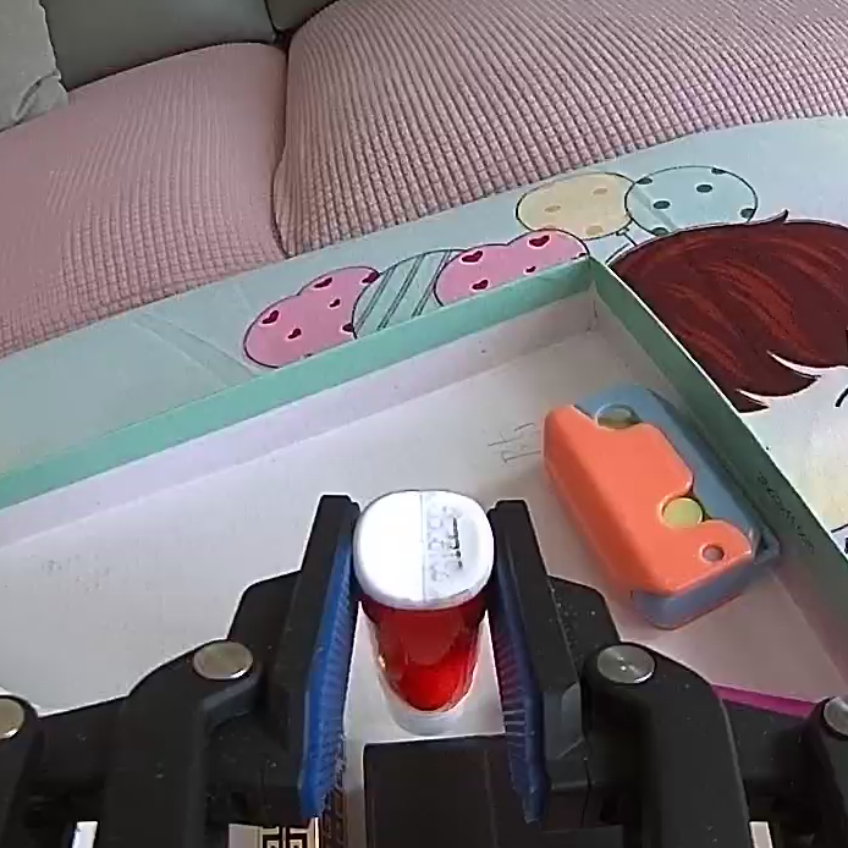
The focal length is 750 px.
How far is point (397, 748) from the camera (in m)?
0.138
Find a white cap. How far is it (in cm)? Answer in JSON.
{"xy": [423, 549], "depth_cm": 10.1}
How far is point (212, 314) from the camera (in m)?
0.336
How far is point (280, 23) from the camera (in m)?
0.861
